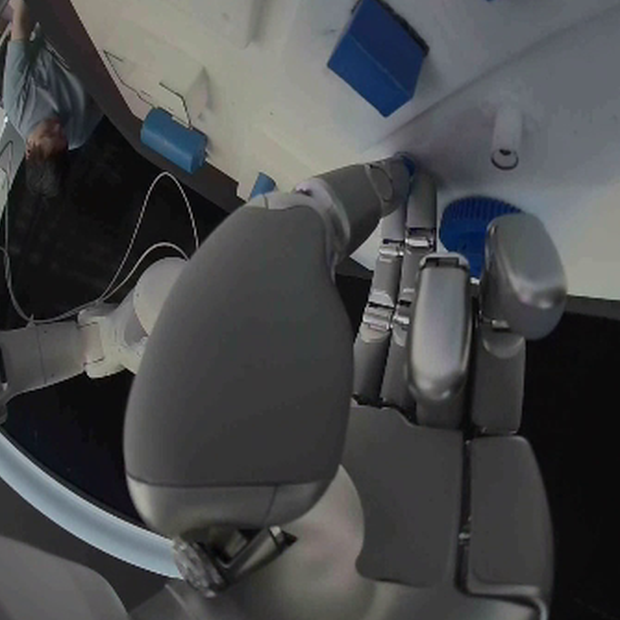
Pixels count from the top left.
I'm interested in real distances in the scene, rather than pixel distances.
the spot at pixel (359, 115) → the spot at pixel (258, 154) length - 10cm
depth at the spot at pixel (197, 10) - 6cm
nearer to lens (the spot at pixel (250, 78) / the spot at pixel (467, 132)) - the spot at pixel (467, 132)
